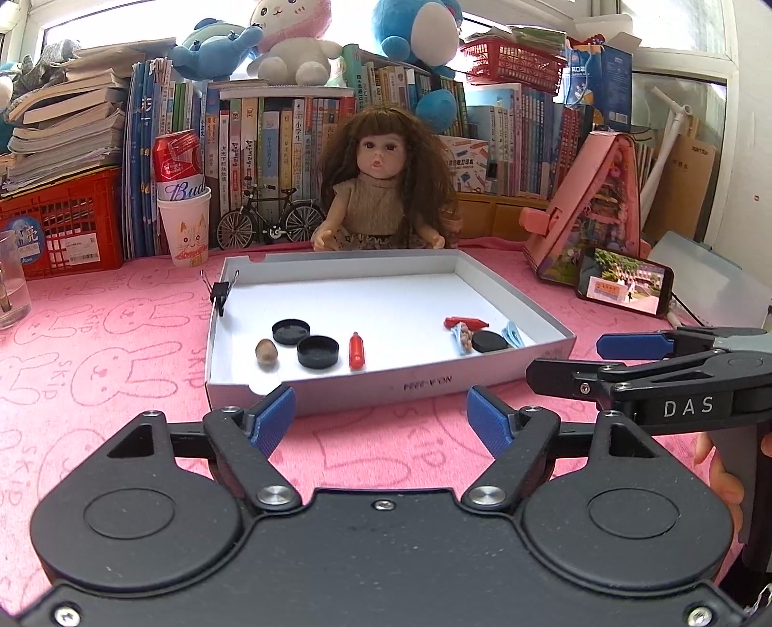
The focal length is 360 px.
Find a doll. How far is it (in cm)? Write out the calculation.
Position in the image: (387, 192)
Opposite edges: (321, 178), (451, 176)
Size in the image = √((451 - 321)² + (178 - 176)²) = 130 px
Physical size ≈ 18.3 cm
Distance from the camera = focal length × physical size / size in the image = 360 × 18.3 / 130 = 50.7 cm
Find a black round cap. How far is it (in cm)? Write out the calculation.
Position in the image: (317, 351)
Opposite edges: (297, 352), (338, 352)
Size in the image = 338 - 297 = 41 px
Physical size ≈ 3.3 cm
Distance from the camera = focal length × physical size / size in the image = 360 × 3.3 / 41 = 29.0 cm
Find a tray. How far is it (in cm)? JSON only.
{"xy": [392, 297], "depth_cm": 40.2}
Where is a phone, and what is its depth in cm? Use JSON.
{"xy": [617, 279], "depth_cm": 44.4}
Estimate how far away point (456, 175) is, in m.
0.587
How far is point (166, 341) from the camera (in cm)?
28.3
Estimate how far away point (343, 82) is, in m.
0.511
